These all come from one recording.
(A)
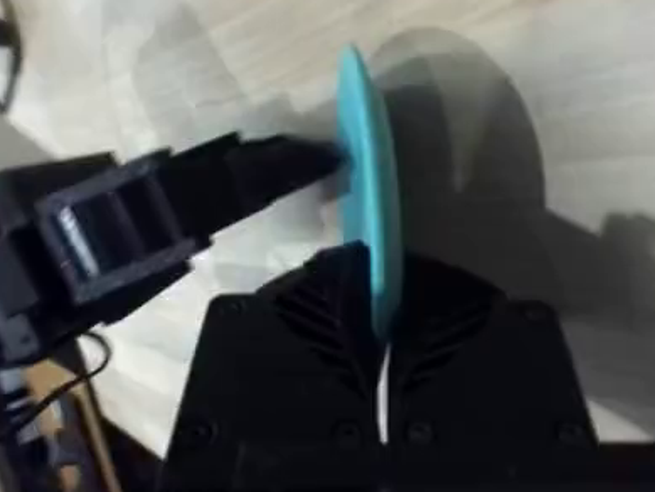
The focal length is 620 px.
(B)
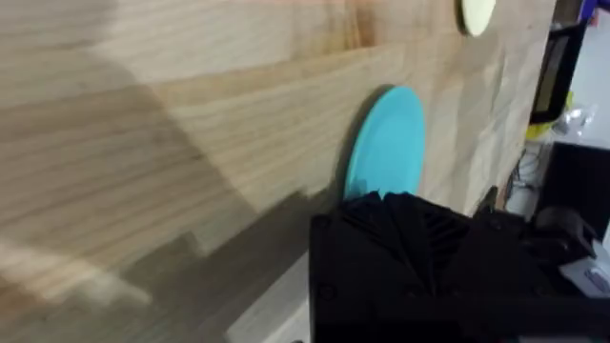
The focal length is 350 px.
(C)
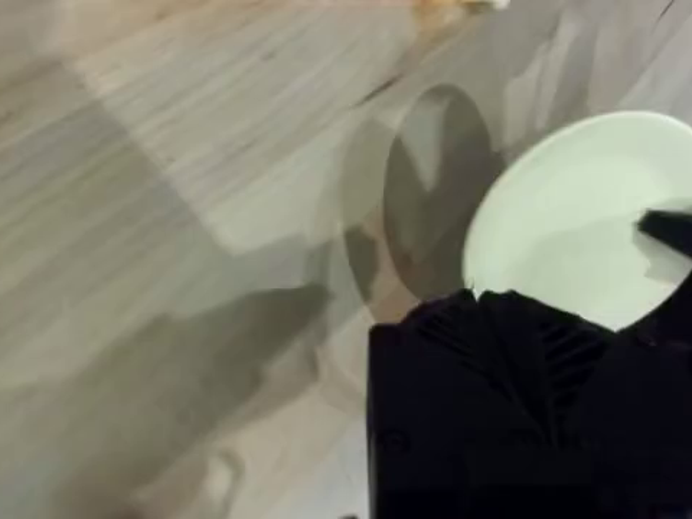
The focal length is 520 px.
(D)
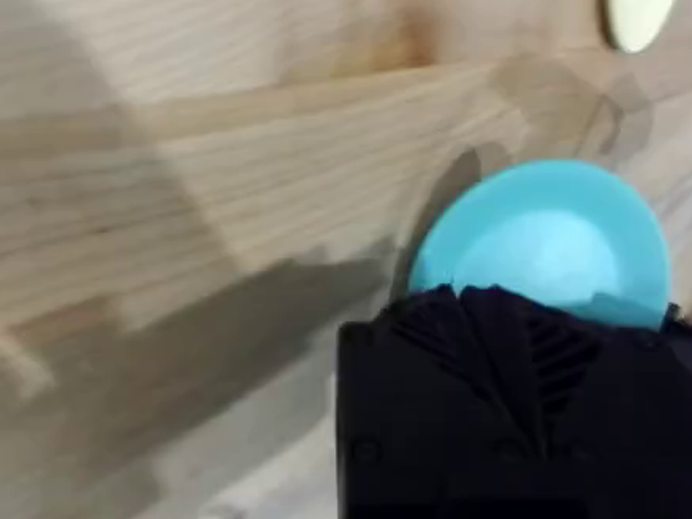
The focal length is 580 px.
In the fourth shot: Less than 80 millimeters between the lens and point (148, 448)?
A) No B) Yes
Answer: A)
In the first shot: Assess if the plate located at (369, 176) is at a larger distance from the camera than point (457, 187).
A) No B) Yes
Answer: A)
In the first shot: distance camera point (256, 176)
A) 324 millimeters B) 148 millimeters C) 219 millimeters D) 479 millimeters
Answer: C)
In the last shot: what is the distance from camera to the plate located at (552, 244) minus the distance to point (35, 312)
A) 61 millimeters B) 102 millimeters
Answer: B)
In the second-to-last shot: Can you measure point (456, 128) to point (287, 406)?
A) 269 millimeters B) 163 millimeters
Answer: B)
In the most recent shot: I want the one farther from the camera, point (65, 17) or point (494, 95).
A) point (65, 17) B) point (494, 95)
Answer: B)
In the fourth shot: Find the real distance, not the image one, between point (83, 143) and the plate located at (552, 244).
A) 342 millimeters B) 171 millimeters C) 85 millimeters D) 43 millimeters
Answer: B)
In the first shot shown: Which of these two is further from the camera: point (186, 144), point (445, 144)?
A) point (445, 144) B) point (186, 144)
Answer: B)
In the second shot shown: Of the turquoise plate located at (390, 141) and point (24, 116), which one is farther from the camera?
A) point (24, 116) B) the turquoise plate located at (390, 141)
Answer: B)
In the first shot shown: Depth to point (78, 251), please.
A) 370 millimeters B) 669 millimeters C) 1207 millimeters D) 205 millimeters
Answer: D)
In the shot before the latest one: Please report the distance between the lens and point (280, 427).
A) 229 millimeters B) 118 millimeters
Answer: A)
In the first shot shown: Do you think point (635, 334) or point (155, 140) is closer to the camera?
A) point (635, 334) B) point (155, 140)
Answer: A)
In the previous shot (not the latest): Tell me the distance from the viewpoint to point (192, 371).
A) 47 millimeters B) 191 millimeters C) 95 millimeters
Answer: B)
